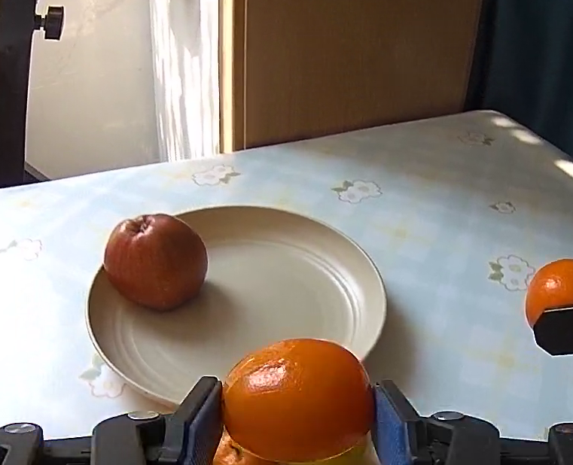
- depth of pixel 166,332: 36 centimetres
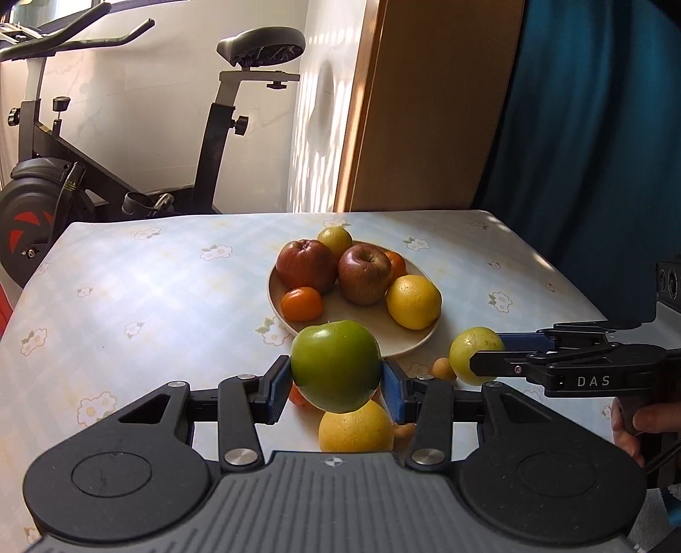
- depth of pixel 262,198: 116 centimetres
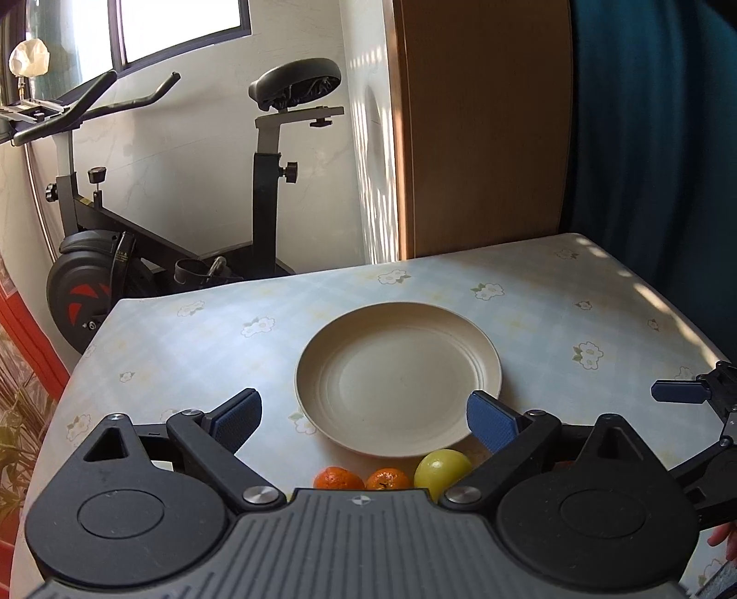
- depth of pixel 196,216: 102 centimetres
